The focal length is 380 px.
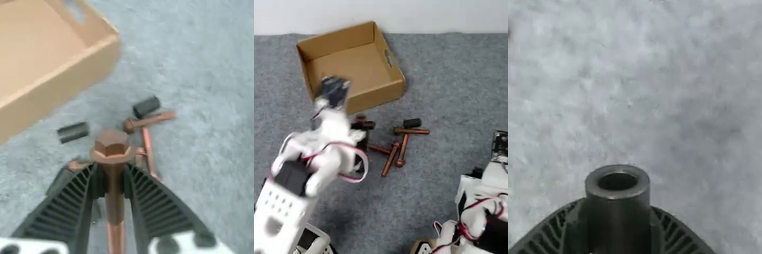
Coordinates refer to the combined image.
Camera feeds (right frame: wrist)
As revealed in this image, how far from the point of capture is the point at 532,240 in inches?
4.13

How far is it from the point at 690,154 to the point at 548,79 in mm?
109

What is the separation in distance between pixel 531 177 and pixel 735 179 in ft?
0.442

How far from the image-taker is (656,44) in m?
0.273

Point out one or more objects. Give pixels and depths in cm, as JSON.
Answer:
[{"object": "black sleeve", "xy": [617, 228], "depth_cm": 11.6}]

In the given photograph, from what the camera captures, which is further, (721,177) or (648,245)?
(721,177)

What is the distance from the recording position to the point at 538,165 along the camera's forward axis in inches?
9.71

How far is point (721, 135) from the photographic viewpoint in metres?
0.259

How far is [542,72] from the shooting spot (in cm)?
26.3

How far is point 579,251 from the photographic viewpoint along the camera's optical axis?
0.119m

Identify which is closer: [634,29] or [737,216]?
[737,216]

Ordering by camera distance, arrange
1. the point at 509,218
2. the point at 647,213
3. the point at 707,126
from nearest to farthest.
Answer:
the point at 647,213 < the point at 509,218 < the point at 707,126

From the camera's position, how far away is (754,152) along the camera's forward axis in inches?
10.14

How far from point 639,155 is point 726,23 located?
0.384ft

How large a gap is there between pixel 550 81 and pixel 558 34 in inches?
1.38

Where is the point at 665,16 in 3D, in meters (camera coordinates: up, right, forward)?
(0.079, 0.022, 0.279)

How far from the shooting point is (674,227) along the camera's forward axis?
11.7cm

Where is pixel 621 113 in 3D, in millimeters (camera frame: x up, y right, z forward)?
(9, -9, 259)
